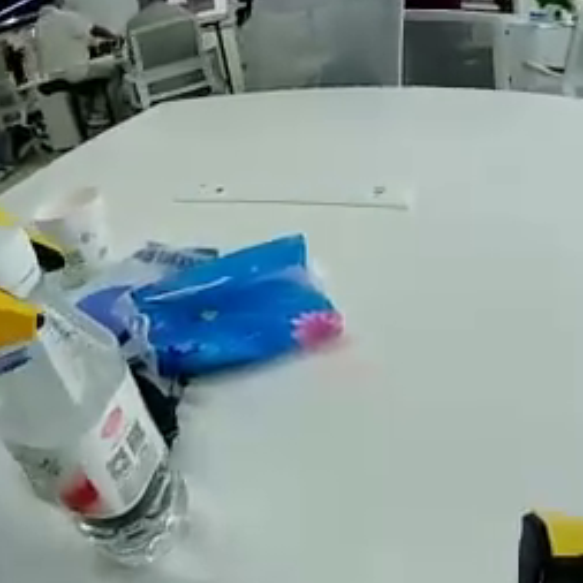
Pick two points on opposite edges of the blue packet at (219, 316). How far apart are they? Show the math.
Actual span: about 15.0 cm
Edges: (147, 340), (315, 286)
Span in the image = sqrt((315 - 147)^2 + (340 - 286)^2) = 176 px
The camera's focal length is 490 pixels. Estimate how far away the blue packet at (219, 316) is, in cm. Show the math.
Depth = focal length * actual span / span in the image = 490 * 15.0 / 176 = 41.8 cm
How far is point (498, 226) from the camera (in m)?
0.554
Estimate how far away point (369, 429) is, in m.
0.327
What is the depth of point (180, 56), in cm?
282.1
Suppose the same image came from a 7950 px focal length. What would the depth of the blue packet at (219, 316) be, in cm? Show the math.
Depth = focal length * actual span / span in the image = 7950 * 15.0 / 176 = 677.6 cm
